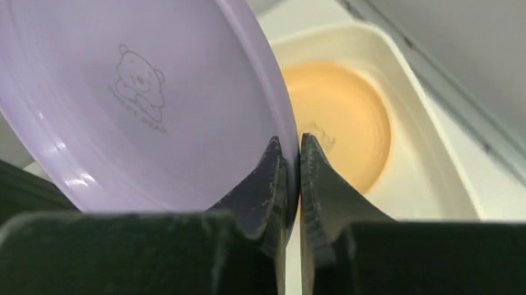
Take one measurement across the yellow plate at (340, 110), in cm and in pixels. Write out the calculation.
True span: about 17.5 cm
Edges: (293, 66), (386, 161)
Span in the image = sqrt((386 - 293)^2 + (161 - 66)^2) = 133 px
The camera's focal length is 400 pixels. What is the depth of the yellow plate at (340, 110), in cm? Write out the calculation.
Depth = focal length * true span / span in the image = 400 * 17.5 / 133 = 52.6 cm
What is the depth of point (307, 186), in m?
0.09
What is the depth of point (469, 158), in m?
0.48
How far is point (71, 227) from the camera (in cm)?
3.3
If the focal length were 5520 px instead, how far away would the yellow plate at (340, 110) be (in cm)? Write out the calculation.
Depth = focal length * true span / span in the image = 5520 * 17.5 / 133 = 726.3 cm
